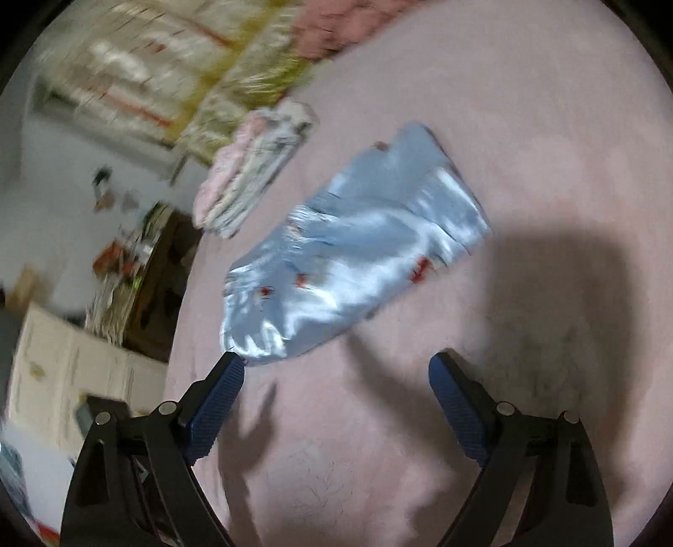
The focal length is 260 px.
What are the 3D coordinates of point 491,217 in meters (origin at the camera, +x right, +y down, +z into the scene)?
(0.082, -0.035, 0.116)

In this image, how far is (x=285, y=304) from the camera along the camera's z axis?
189mm

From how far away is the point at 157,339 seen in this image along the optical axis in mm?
1104

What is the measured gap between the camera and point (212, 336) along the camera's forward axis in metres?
0.40

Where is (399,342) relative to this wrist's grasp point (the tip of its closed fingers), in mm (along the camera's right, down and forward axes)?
(33, -5, 6)

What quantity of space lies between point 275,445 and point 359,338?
0.12 m

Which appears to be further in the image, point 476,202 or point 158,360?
point 158,360

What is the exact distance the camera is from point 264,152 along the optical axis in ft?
1.44

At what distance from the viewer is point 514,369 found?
0.272ft

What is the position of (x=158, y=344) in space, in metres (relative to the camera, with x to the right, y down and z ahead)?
(-0.919, 0.315, 1.082)

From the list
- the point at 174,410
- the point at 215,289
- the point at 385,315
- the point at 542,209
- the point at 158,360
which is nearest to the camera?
the point at 174,410

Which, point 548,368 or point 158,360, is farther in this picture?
point 158,360

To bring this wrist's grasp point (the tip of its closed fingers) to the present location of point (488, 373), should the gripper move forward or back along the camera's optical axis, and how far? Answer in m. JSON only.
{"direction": "back", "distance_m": 0.038}

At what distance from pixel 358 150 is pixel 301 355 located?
0.23m

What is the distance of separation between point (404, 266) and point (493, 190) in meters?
0.07

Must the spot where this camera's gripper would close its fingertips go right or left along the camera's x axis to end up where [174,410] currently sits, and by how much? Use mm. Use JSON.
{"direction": "left", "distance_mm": 55}

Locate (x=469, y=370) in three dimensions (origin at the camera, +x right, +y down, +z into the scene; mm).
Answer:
(59, 38, 98)

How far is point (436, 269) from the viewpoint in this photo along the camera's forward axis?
5.19 inches

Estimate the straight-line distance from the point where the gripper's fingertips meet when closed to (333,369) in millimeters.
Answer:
42

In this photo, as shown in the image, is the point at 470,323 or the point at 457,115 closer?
the point at 470,323

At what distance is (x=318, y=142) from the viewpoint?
376mm

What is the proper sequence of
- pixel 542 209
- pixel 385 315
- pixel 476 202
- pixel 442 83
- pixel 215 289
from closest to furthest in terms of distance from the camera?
pixel 542 209, pixel 476 202, pixel 385 315, pixel 442 83, pixel 215 289

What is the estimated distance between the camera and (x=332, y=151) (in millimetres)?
317

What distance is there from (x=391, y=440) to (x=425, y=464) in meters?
0.02

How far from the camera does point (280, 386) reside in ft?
0.67

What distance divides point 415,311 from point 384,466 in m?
0.09

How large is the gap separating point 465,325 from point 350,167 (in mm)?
172
